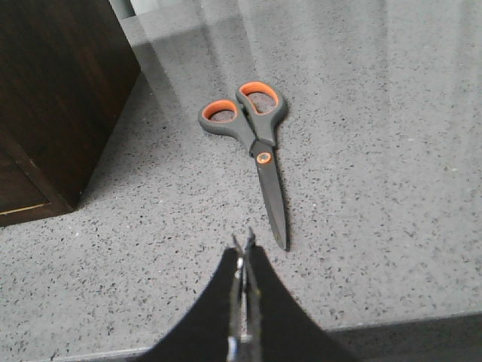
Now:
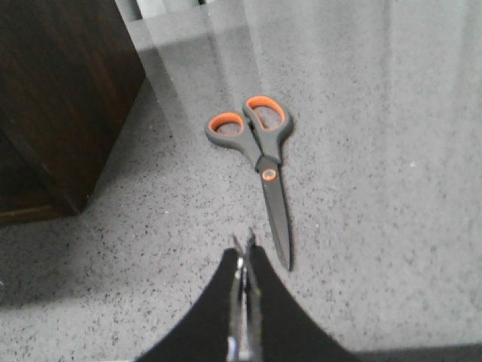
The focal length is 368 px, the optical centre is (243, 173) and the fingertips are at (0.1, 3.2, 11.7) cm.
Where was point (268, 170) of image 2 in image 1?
[263, 153]
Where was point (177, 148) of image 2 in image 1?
[171, 138]
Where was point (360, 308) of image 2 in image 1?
[360, 284]
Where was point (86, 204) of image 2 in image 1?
[80, 199]
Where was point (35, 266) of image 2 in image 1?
[29, 262]
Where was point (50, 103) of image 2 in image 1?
[37, 98]
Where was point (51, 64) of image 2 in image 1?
[39, 59]
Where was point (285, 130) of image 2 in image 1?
[279, 113]
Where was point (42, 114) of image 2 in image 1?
[29, 109]
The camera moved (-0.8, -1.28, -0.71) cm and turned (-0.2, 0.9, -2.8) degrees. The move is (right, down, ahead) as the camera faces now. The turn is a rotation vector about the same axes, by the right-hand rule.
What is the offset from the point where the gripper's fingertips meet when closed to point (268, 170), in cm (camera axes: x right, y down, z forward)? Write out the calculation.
Match in image 1: (263, 153)
Lens distortion: small
Corrected for the turn = (263, 153) rotated by (0.2, -0.9, 2.8) degrees = (258, 153)
Disparity in y = 153 - 170 = -17 px
Pixels from centre = 153 - 173 = -20 px
Depth = (focal length · move down - pixels from centre · move ahead) / disparity = (368 · (-1.28) - (-20) · (-0.71)) / (-17) = (-471.04 - 14.2) / (-17) = -485.24 / (-17) = 28.5 cm
Right of the camera = (x - centre x) · depth / focal length = (268 - 243) · 28.5 / 368 = 1.9 cm
Down from the camera = (y - centre y) · depth / focal length = (170 - 173) · 28.5 / 368 = -0.2 cm
From the fingertips = (right, down, depth) - fingertips = (1.9, -0.2, 28.5) - (0.1, 3.2, 11.7) = (1.8, -3.4, 16.8) cm
Between the fingers? no
